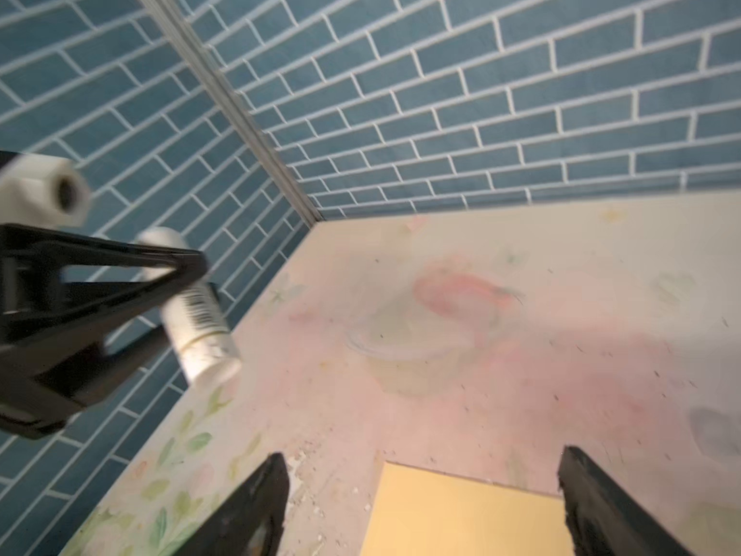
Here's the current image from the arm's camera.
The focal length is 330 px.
**Question:** I need the white glue stick located at (198,317) at the envelope located at (465,512). Do I move it left or right in the picture?
1. left
2. right
**Answer:** 2

**Question:** In the camera frame, which vertical direction should the end effector take to move away from the envelope located at (465,512): up or down?
1. up
2. down
**Answer:** 1

**Question:** Which way does the white glue stick located at (198,317) have to go in the picture to reach the envelope located at (465,512)? Up or down?
1. up
2. down
**Answer:** 2

**Question:** compared to the envelope located at (465,512), is the white glue stick located at (198,317) closer to or farther from the camera?
1. closer
2. farther
**Answer:** 1

